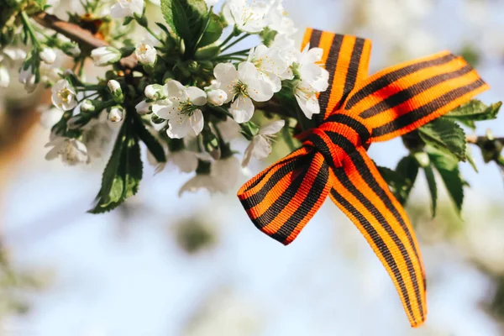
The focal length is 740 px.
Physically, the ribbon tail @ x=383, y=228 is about 74mm in length.
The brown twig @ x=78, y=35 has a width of 7mm.
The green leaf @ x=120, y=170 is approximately 16mm in width.
